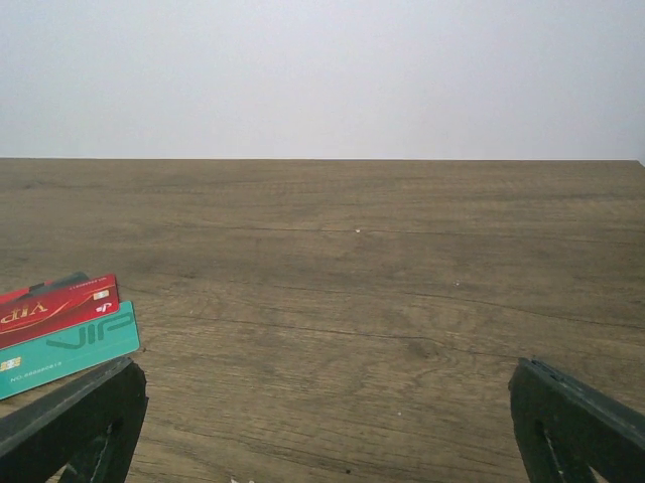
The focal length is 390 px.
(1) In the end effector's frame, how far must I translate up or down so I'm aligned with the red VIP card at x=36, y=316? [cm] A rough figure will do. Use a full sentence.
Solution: The gripper's vertical error to the red VIP card at x=36, y=316, expressed in its own frame, is 10 centimeters down.
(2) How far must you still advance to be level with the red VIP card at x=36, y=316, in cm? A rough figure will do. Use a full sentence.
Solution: The gripper's remaining advance to be level with the red VIP card at x=36, y=316 is 16 centimeters.
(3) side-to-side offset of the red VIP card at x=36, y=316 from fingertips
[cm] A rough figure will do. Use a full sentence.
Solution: Relative to the jaws, the side-to-side position of the red VIP card at x=36, y=316 is 21 centimeters to the left.
